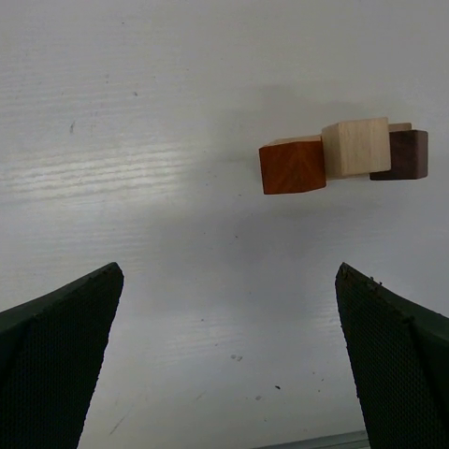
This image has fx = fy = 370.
(1) If this camera image were flipped horizontally twice, which side of the dark block seen at (400, 154) would the orange-tan block seen at (293, 167) be on: left or right?
Solution: Left
(2) To bring the dark block seen at (400, 154) into the middle of the view after focusing on the orange-tan block seen at (293, 167), should I tell the operator to pan right or left?
Solution: Right
(3) Should a planner that only sees the left half of the picture be able to grasp the wood block tower?
Solution: No
